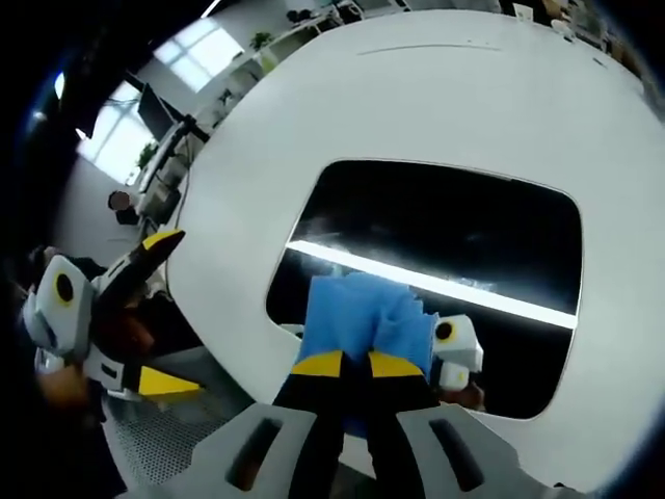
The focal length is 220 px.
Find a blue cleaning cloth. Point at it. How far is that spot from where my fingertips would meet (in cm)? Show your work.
Where the fingertips would meet: pixel (363, 343), depth: about 12.8 cm
Blue cleaning cloth: pixel (361, 312), depth: about 11.1 cm
Ahead = object depth - fingertip depth = 11.1 - 12.8 = -1.7 cm
Right of the fingertips: about -0.3 cm
Down from the fingertips: about -2.5 cm
Distance = sqrt(ahead^2 + right^2 + down^2) = sqrt((-1.7)^2 + (-0.3)^2 + (-2.5)^2) = 3.0 cm
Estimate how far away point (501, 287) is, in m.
0.11
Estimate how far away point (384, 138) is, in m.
0.19
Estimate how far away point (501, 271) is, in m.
0.11
